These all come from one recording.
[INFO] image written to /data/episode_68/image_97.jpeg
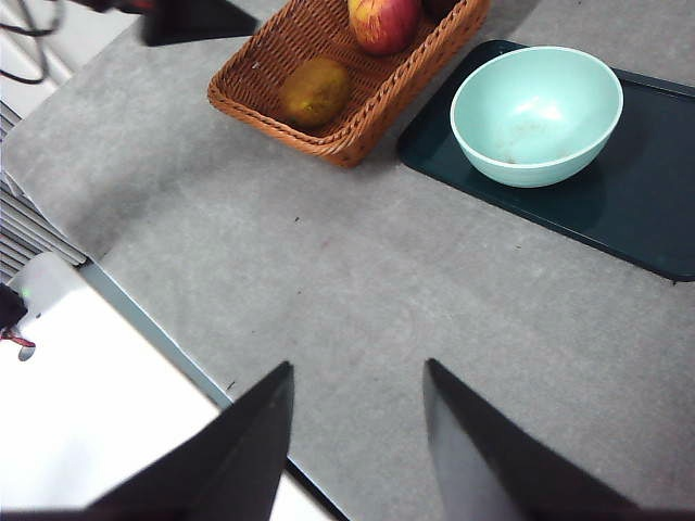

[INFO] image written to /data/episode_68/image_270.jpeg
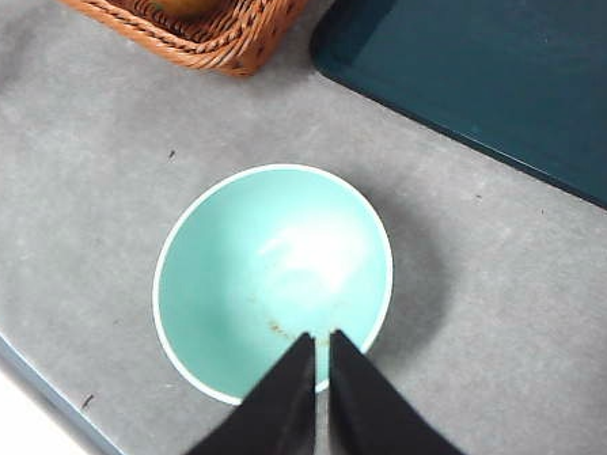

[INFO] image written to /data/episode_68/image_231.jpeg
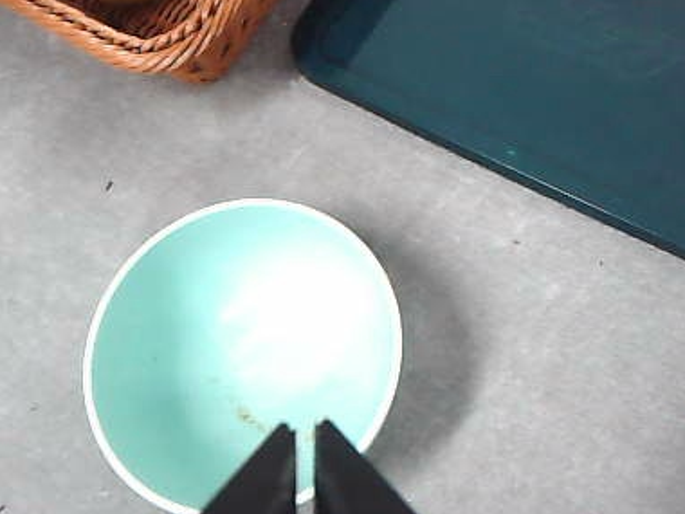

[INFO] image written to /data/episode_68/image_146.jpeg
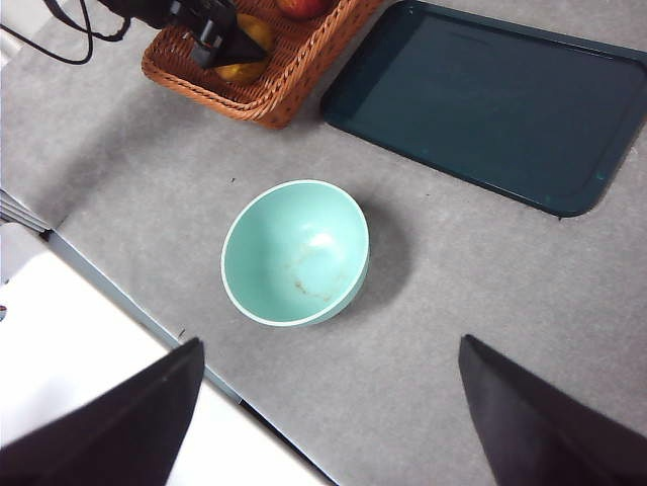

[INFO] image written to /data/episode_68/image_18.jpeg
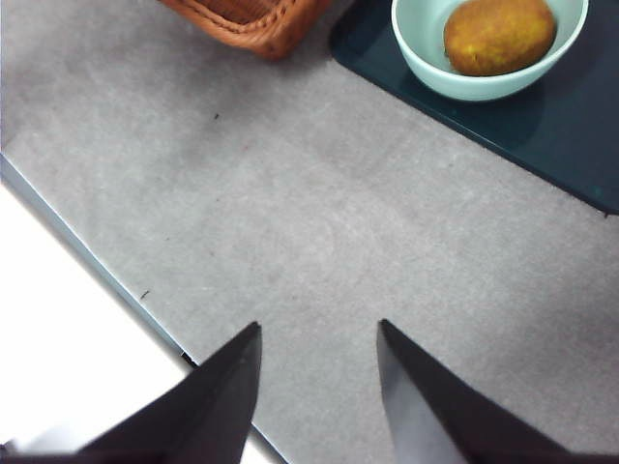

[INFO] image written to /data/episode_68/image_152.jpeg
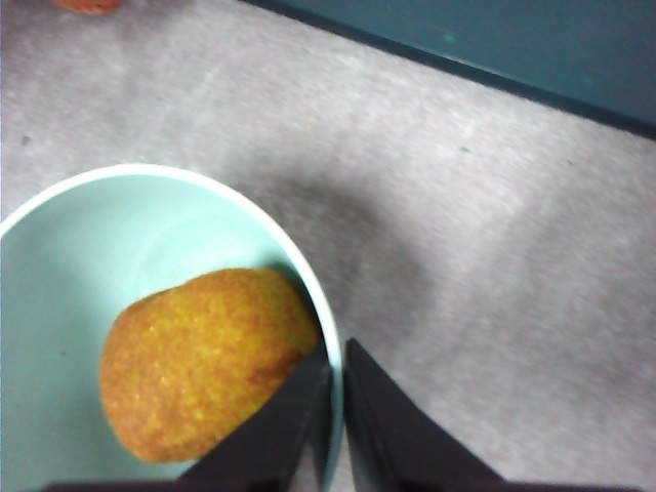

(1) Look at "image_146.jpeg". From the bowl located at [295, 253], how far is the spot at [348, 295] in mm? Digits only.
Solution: 95
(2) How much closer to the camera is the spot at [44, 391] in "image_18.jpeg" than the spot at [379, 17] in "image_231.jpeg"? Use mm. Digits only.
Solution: 73
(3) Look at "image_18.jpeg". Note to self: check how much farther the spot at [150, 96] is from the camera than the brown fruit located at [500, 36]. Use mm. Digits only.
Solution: 111
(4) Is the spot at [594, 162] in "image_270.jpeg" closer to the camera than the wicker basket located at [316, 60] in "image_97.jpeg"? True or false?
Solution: true
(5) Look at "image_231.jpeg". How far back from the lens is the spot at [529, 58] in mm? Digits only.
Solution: 376
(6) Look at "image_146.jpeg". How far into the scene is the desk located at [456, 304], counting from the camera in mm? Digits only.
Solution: 348
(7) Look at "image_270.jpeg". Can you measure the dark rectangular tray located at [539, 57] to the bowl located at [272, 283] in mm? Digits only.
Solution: 206
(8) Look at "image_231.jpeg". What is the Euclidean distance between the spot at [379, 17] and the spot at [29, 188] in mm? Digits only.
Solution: 195
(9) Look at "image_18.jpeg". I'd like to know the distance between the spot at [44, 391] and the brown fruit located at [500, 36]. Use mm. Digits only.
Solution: 409
